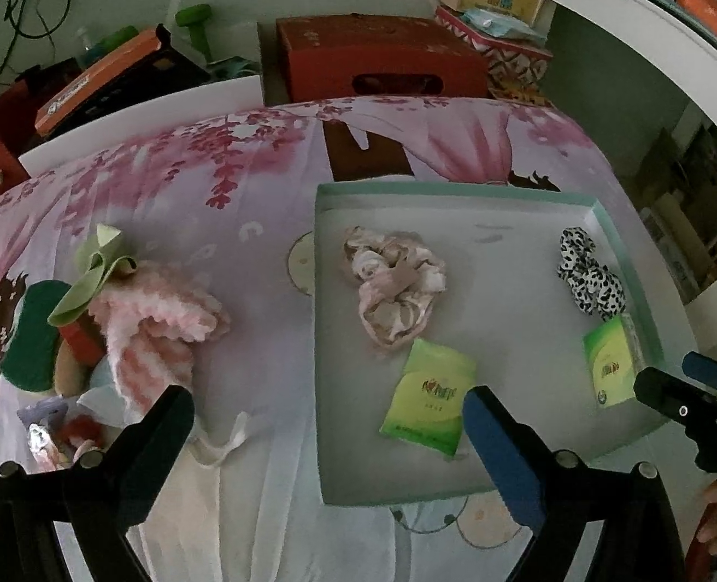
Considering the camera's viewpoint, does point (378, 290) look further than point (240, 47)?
No

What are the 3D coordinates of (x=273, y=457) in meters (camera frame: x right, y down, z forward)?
(-0.051, 0.104, 0.185)

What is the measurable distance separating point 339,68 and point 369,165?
218mm

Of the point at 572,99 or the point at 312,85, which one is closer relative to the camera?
the point at 312,85

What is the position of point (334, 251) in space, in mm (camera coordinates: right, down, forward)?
(-18, -31, 258)

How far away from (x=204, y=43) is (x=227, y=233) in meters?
0.508

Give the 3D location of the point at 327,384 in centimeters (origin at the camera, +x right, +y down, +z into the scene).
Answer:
(-1.9, 6.0, 21.0)

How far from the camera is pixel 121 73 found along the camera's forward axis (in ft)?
0.897

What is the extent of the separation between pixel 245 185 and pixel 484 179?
240 mm

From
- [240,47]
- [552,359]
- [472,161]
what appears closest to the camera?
[552,359]

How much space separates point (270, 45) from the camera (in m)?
0.538

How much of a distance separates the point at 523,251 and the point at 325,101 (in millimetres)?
298

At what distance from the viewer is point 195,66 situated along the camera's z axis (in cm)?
37.3

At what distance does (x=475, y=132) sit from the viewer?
1.177 feet

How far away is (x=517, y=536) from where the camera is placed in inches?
6.45

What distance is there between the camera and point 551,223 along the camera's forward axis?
0.958 feet

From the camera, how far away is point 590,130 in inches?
35.81

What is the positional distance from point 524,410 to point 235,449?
0.648 ft

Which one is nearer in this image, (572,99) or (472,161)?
(472,161)

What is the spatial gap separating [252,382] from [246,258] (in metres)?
0.100

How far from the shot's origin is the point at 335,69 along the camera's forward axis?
1.333 feet

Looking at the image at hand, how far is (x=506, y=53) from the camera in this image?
46.9cm

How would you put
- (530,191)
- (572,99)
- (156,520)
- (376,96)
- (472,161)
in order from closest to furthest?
(156,520) < (530,191) < (472,161) < (376,96) < (572,99)
